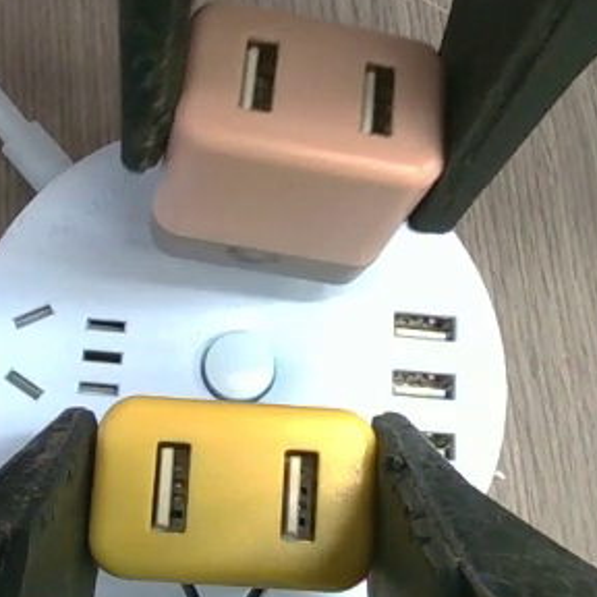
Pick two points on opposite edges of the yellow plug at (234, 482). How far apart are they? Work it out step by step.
True size ≈ 2.5 cm
Edges: (228, 584), (239, 404)
Size in pixels = √((239 − 228)² + (584 − 404)²) = 180 px
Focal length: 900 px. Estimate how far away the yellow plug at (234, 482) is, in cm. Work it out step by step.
Depth = focal length × true size / size in pixels = 900 × 2.5 / 180 = 12.5 cm
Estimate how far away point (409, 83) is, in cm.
13.1
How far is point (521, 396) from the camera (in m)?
0.212
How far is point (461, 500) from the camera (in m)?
0.103
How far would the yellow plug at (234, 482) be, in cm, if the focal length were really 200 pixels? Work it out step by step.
Depth = focal length × true size / size in pixels = 200 × 2.5 / 180 = 2.8 cm
